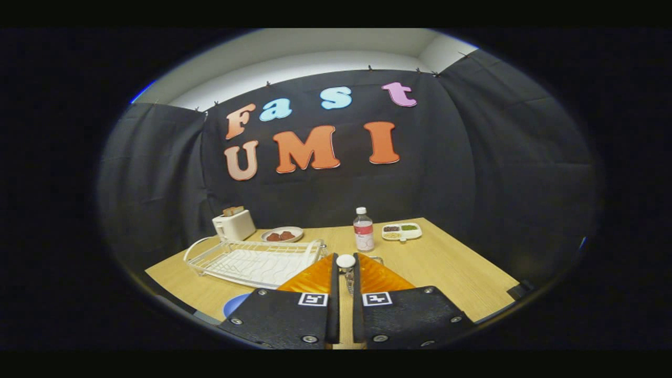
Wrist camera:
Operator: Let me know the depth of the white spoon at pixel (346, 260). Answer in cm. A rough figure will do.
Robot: I'd estimate 12 cm.
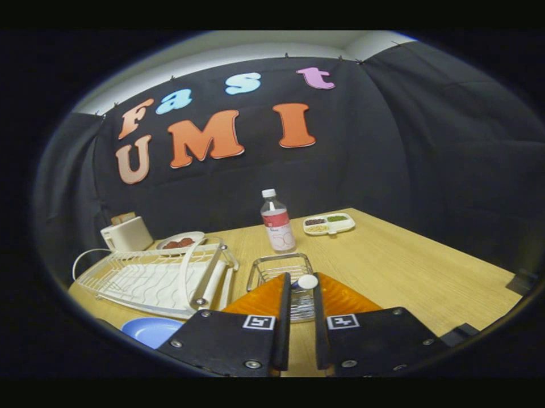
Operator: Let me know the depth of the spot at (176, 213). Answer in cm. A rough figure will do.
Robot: I'd estimate 78 cm.
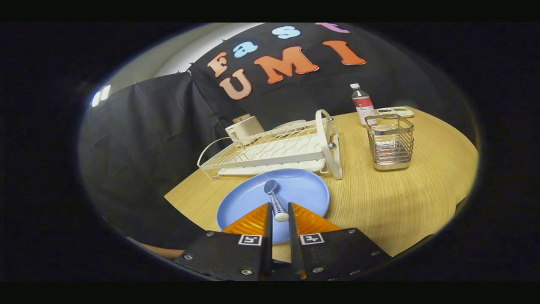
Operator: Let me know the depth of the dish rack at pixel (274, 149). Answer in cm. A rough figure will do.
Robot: I'd estimate 50 cm.
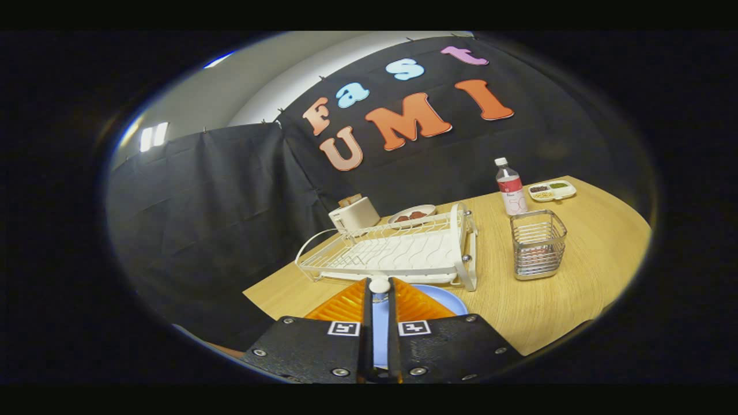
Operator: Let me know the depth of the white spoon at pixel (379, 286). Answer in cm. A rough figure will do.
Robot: I'd estimate 12 cm.
